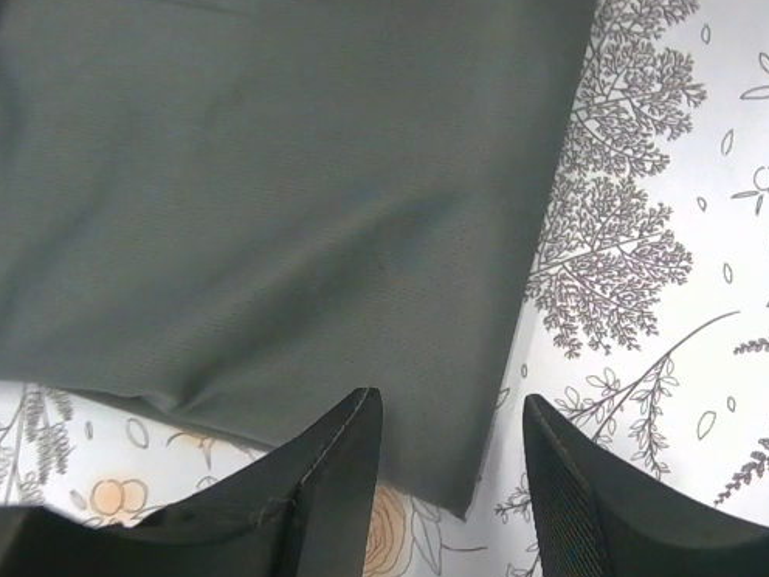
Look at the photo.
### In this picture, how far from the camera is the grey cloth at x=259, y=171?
0.179 meters

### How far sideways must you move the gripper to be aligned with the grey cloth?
Left by 0.056 meters

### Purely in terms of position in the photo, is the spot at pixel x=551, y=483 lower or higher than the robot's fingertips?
Lower

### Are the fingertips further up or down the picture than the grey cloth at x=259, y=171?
Down

